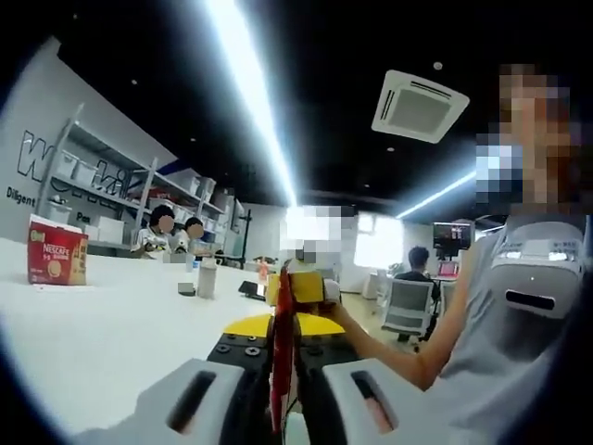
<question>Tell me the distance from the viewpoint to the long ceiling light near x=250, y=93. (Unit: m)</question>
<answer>about 1.71 m</answer>
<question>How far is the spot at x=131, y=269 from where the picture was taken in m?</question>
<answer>about 0.78 m</answer>
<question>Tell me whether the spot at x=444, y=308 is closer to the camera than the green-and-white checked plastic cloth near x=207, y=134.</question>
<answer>I can't spot any green-and-white checked plastic cloth.</answer>
